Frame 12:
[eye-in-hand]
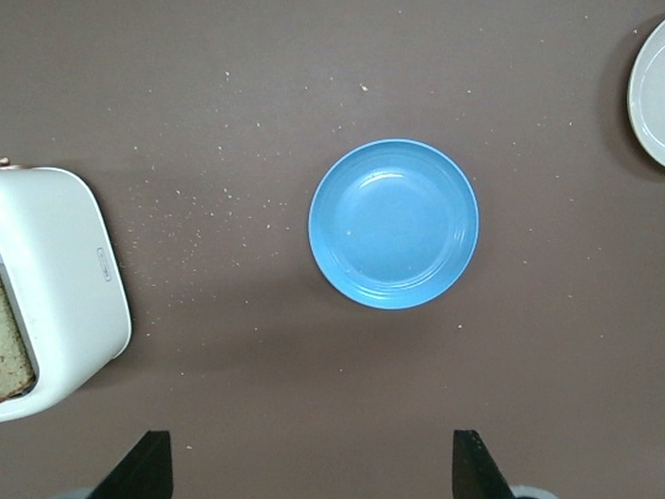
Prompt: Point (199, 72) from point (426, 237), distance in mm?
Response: 321 mm

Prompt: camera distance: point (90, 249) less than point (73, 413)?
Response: Yes

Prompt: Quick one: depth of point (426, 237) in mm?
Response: 570 mm

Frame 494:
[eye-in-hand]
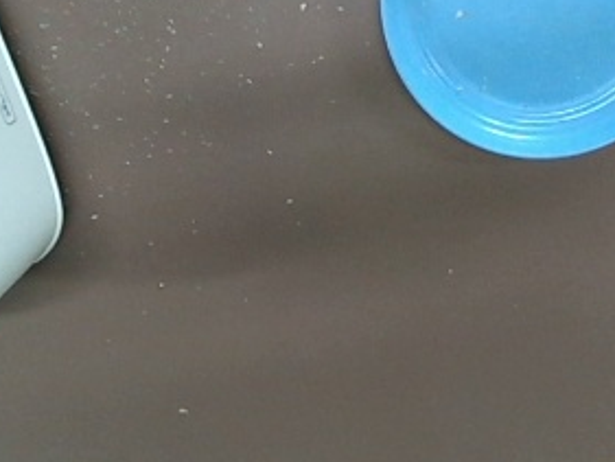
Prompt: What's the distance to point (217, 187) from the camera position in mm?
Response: 565 mm

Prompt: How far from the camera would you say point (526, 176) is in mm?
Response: 546 mm

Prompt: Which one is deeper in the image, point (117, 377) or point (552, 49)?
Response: Point (117, 377)

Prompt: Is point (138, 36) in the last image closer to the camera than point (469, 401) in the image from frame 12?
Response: Yes

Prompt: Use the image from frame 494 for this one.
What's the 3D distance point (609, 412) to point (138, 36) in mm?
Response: 420 mm

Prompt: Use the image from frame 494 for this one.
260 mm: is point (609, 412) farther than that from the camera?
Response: Yes

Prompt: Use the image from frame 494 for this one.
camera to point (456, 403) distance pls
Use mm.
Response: 616 mm

